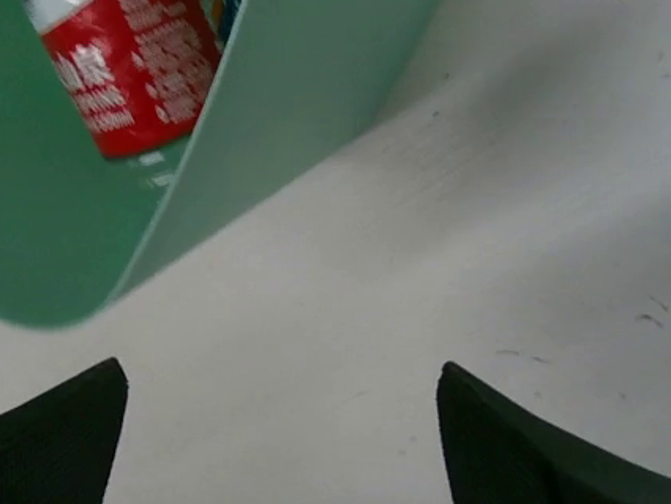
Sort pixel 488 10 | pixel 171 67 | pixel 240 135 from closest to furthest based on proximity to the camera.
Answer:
pixel 240 135
pixel 171 67
pixel 488 10

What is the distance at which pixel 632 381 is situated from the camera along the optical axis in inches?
15.33

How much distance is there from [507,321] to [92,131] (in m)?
0.282

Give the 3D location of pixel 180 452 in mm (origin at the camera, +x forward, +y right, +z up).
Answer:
(545, -141, -183)

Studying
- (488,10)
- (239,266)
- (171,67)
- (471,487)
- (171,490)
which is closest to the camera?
(471,487)

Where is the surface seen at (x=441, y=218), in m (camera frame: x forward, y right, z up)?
(0.399, 0.067, 0.020)

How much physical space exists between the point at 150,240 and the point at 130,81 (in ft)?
0.242

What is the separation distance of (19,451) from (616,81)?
345mm

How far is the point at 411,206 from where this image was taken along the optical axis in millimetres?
403

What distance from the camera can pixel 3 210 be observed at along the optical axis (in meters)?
0.224

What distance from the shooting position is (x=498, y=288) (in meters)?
0.401

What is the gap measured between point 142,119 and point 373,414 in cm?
31.0

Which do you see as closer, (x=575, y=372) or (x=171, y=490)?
(x=575, y=372)

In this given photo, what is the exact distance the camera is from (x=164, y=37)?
21.7cm

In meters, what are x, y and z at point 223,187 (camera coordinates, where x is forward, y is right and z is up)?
(0.215, -0.039, 0.022)

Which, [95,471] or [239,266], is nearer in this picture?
[95,471]

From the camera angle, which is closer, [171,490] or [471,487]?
[471,487]

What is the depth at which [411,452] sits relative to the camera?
1.512ft

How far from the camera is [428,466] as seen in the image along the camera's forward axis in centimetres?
46.0

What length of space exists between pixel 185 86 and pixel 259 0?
0.295 feet

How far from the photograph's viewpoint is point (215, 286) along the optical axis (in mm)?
473

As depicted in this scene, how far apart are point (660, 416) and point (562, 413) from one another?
0.058m

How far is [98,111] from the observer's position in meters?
0.220
